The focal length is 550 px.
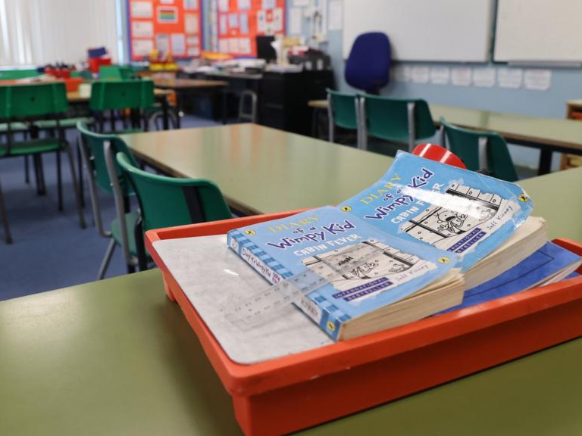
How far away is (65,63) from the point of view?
759cm

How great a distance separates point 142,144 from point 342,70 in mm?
4788

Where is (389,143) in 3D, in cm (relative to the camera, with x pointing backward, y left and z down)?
(-622, -110, -84)

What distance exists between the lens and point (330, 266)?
606 mm

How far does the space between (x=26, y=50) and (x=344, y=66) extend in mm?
4545

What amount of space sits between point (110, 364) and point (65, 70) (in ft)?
18.1

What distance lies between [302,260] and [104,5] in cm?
858

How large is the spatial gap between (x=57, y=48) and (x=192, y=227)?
8123 millimetres

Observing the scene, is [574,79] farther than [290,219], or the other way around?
[574,79]

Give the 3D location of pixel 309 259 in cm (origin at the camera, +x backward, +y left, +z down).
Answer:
(-62, -2, 5)

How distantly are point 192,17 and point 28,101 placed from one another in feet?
20.8

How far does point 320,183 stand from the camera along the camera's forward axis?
4.95ft

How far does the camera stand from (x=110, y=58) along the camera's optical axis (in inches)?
289

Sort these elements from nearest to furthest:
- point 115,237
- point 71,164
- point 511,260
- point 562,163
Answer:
1. point 511,260
2. point 115,237
3. point 71,164
4. point 562,163

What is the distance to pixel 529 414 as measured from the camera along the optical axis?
21.5 inches

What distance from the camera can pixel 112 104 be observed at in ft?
11.5

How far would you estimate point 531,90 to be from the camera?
472 cm

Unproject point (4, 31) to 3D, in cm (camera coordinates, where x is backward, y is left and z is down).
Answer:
(-737, 396, -259)

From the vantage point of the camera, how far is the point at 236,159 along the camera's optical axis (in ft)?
6.06

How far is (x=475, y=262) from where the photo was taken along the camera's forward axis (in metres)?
0.59

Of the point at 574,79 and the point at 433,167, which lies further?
the point at 574,79

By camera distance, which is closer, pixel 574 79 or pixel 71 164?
pixel 71 164

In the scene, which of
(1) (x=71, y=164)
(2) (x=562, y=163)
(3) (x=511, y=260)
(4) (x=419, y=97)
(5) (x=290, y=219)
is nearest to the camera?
(3) (x=511, y=260)
